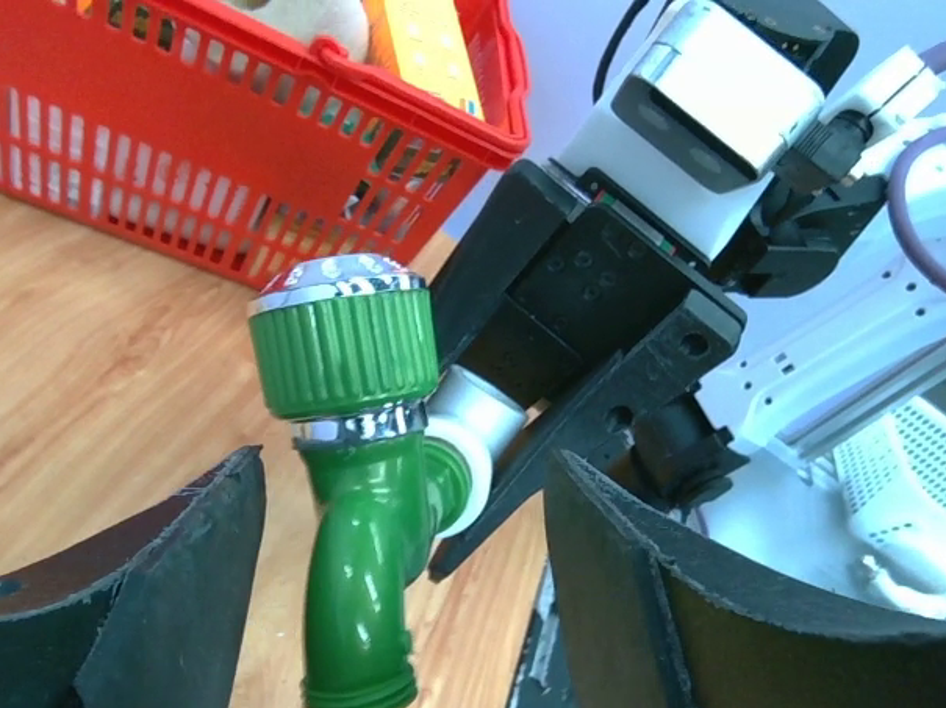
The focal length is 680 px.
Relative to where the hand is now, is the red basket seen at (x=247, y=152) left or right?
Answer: left
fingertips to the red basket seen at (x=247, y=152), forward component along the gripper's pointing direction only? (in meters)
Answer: 0.353 m
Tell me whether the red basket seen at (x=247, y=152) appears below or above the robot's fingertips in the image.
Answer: above
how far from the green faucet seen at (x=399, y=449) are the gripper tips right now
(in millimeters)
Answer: 16 mm
